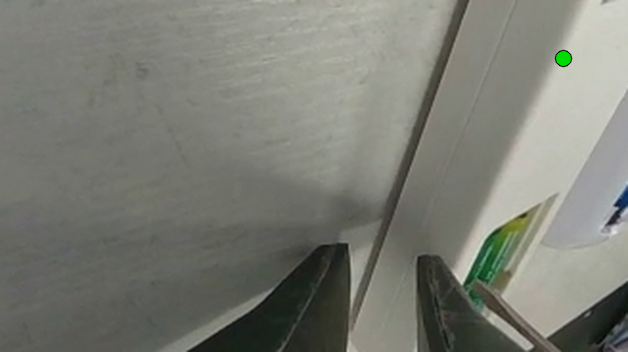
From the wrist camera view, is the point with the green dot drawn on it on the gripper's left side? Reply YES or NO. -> NO.
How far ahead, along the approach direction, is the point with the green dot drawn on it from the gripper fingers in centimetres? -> 0.6 centimeters.
